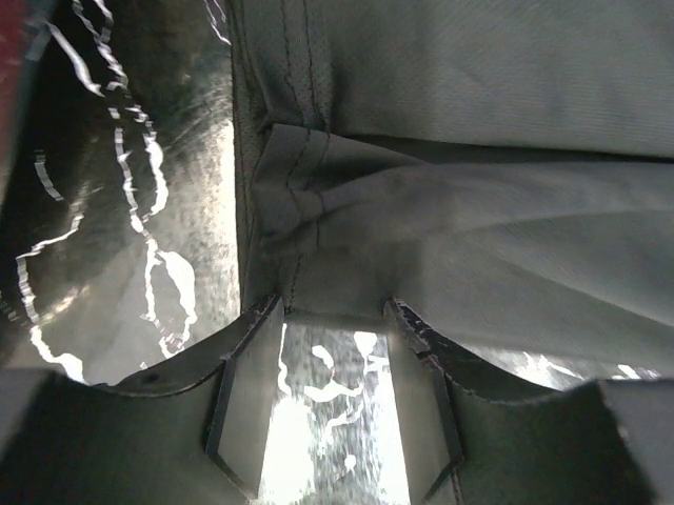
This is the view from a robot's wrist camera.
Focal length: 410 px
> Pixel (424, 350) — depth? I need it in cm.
9.6
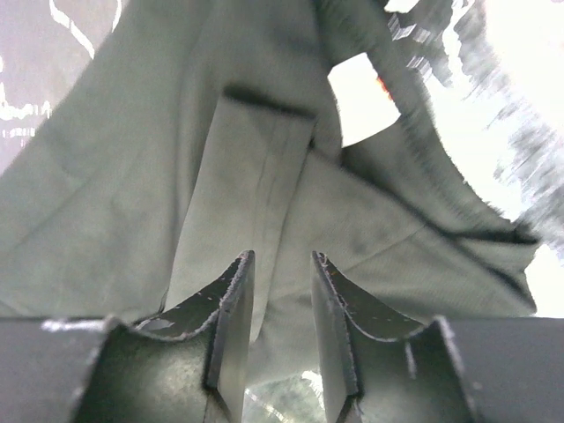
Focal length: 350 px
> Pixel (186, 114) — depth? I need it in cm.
16.6
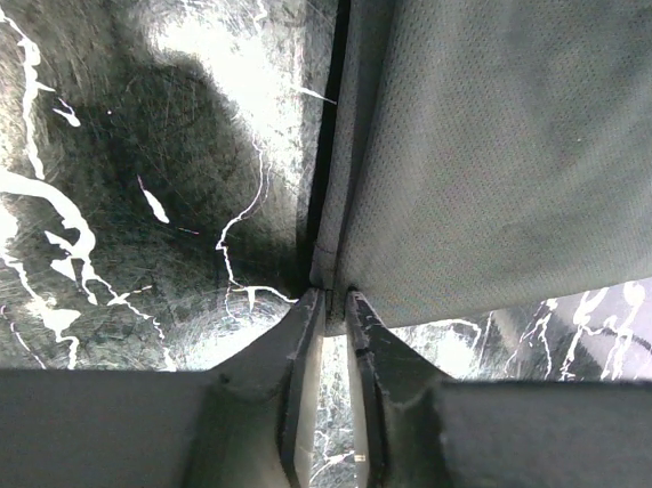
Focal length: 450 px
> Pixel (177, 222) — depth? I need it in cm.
11.9
